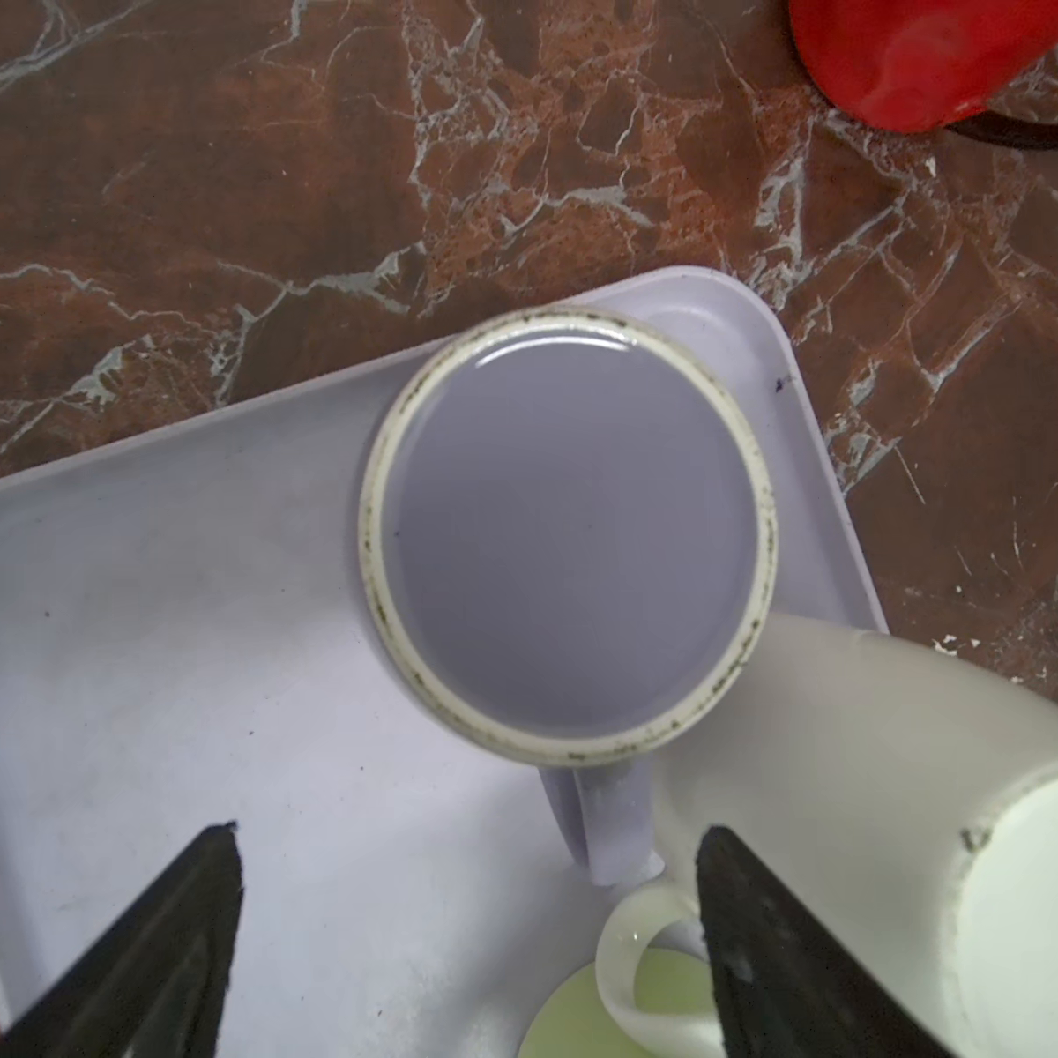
(1) With respect to the tray at pixel 146,677, what is the relative position of the dark handle at pixel 1010,130 along the camera's left/right, up/down and forward/back axes? (in cm)
Solution: right: 26.7 centimetres, up: 15.9 centimetres, forward: 1.5 centimetres
(2) To reach the dark handle, which way would the mug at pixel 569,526 need to slide across the image, right or left?
Solution: right
(3) Can you confirm whether the mug is narrower than 10 centimetres?
Solution: yes
(4) In the image, to move the dark handle to the mug, is the direction down or up?
Solution: down
(5) In this wrist-camera image, is the mug closer to the camera than the dark handle or farther from it?
Solution: closer
